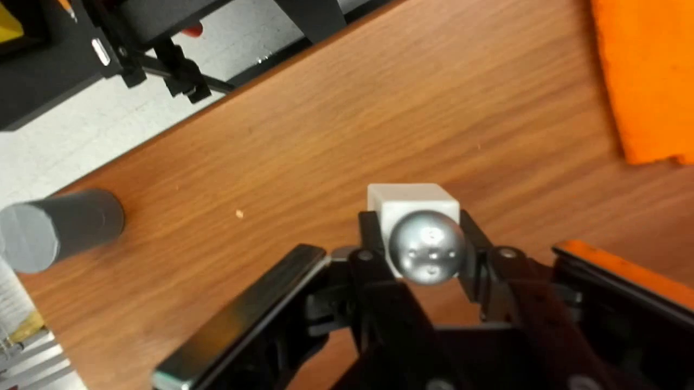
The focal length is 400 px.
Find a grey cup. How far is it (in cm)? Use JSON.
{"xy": [81, 227], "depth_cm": 24.8}
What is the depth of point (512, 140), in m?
0.256
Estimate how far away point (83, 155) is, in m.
1.030
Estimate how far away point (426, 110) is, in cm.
25.8
